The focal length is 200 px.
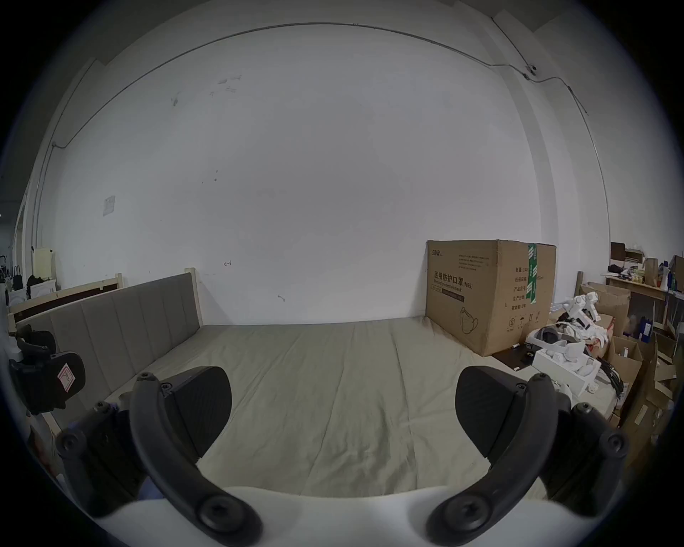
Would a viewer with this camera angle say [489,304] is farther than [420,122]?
No

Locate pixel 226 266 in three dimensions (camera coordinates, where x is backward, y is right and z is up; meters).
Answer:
(-1.119, -0.714, 0.046)

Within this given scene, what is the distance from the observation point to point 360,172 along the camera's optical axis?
1115mm

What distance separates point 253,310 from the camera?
45.99 inches

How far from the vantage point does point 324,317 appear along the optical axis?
120.9 centimetres

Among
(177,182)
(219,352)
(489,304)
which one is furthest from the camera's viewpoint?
(177,182)

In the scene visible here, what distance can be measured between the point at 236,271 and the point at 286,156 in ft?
2.51

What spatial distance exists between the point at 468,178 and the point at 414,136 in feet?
1.60

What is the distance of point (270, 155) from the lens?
1.05m

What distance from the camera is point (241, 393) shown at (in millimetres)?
536

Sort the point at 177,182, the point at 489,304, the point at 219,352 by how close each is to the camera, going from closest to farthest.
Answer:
the point at 489,304 → the point at 219,352 → the point at 177,182

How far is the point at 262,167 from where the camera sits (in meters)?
1.06

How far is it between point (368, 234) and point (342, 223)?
16.4 cm

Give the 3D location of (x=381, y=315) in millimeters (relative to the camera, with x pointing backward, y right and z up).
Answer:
(-1240, 248, -262)

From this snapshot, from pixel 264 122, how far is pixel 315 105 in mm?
350

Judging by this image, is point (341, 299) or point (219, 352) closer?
point (219, 352)

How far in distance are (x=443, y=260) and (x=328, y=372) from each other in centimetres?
83.8

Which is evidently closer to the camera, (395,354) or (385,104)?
(395,354)

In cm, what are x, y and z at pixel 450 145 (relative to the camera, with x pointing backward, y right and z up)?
(-112.1, 77.3, 91.6)

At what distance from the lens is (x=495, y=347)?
68.4 centimetres

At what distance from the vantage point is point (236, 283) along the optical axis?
44.81 inches

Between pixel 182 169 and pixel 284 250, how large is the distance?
98.1cm

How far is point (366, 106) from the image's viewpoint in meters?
1.05
